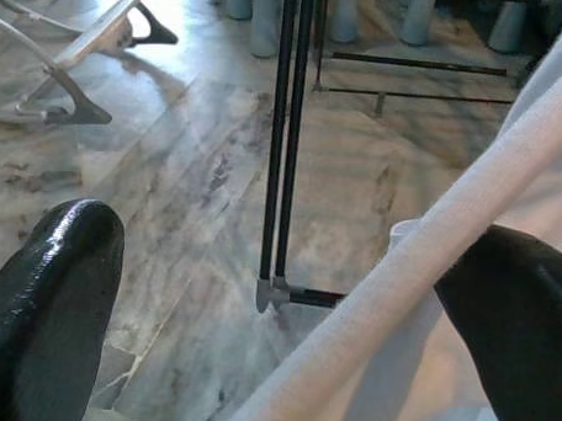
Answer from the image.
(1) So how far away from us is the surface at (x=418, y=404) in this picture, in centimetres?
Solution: ~11.4 cm
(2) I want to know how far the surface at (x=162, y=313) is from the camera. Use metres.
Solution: ~0.882 m
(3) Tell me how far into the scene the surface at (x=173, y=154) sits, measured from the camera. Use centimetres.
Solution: ~115.7 cm
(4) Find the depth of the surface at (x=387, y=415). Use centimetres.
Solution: ~10.8 cm
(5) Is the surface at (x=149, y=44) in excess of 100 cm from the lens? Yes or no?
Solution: yes
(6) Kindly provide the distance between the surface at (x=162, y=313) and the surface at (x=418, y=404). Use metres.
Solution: ~0.818 m
